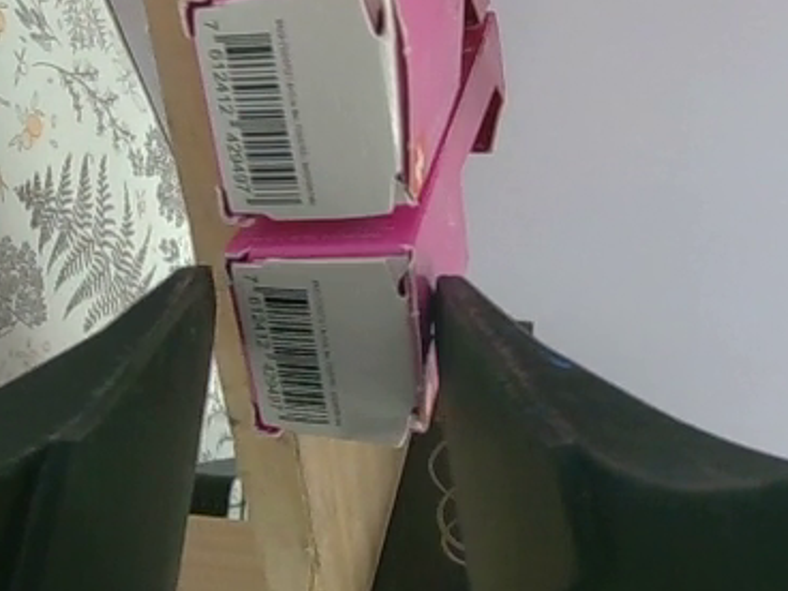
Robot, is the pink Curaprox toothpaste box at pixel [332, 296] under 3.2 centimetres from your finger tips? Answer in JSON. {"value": true}
